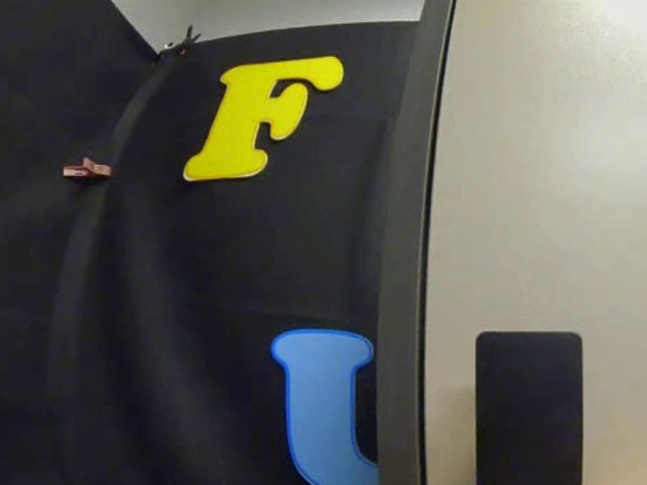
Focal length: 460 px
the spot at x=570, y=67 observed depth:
0.168 meters
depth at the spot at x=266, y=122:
0.842 meters
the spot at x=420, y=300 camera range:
0.157 meters
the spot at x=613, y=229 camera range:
0.135 meters
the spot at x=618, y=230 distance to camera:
0.134 meters
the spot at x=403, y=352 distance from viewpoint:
0.154 meters
